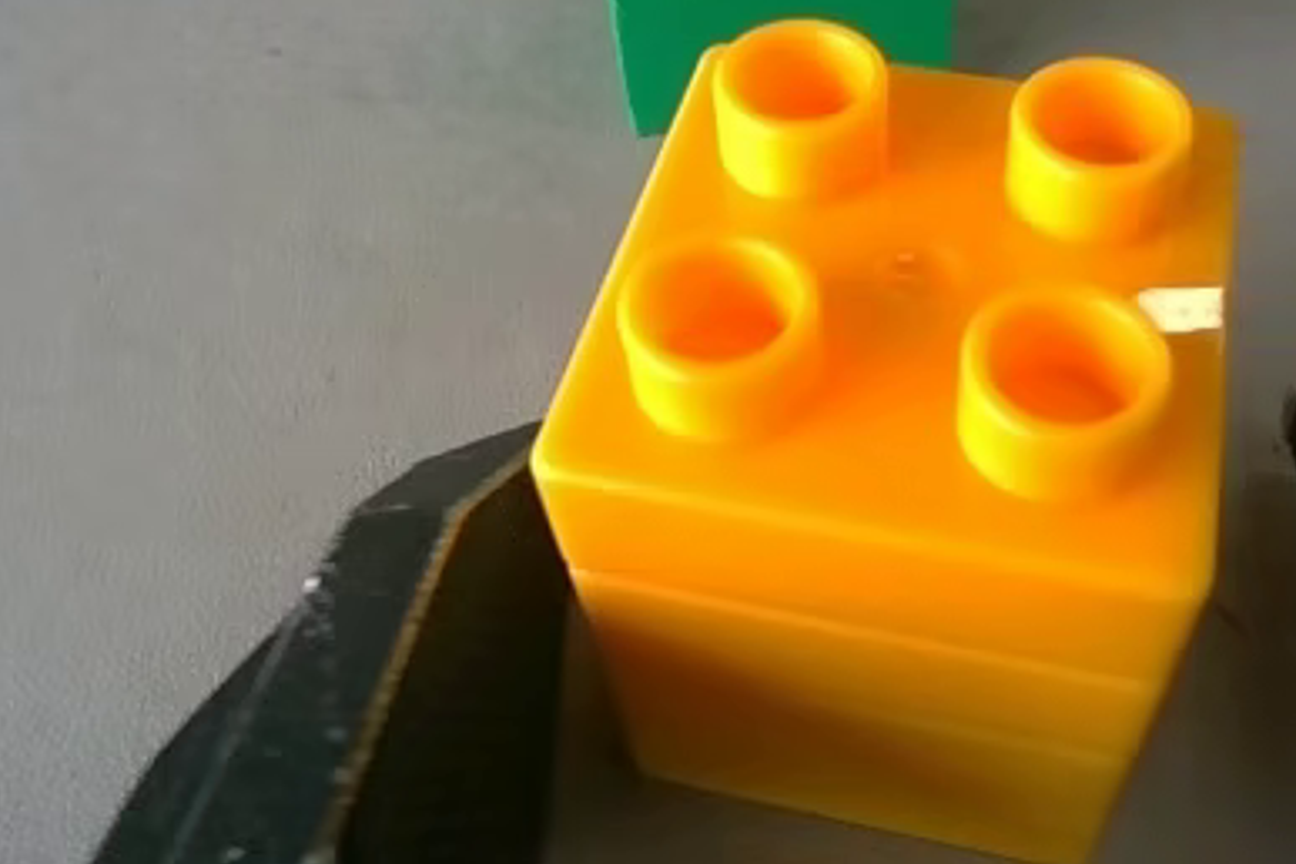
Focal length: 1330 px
Set the gripper width for the yellow cube: how wide is it? [m]
Answer:
0.04
What's the biggest dimension of the yellow cube? [m]
Answer:
0.05
